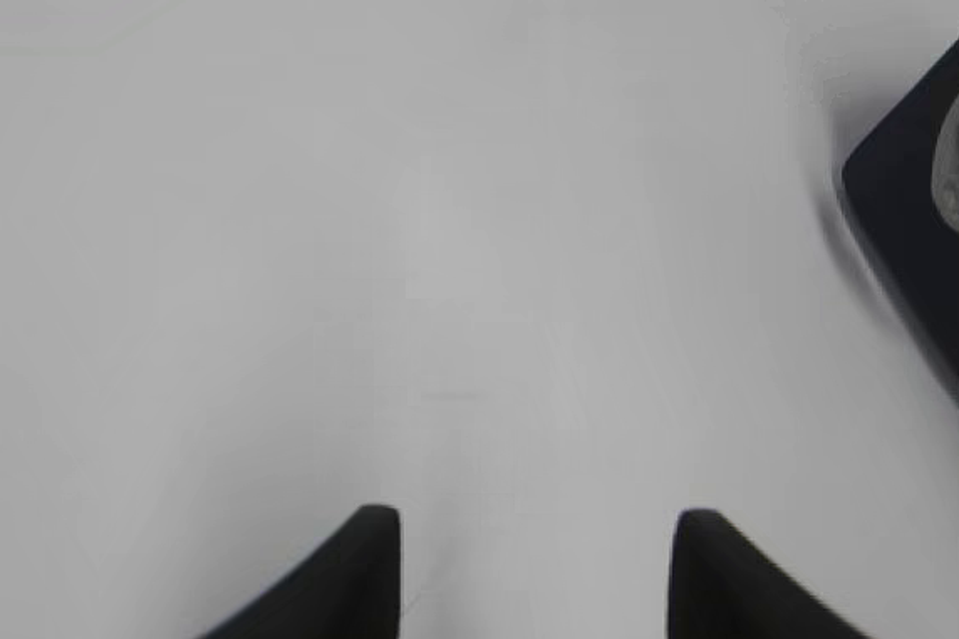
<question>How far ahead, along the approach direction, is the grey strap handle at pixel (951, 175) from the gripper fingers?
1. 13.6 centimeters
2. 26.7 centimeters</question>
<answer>2. 26.7 centimeters</answer>
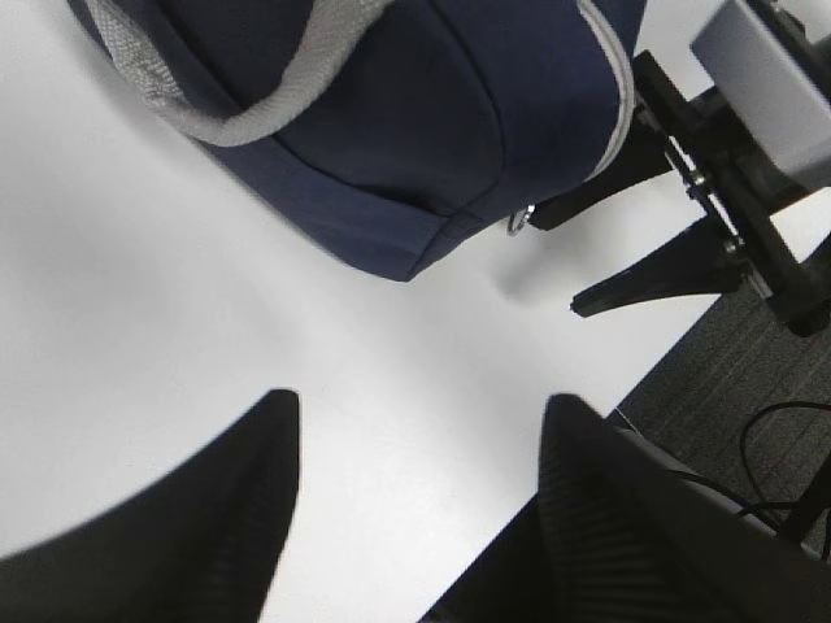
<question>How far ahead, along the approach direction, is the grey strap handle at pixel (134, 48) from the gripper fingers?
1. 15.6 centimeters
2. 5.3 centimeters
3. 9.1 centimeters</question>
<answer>1. 15.6 centimeters</answer>
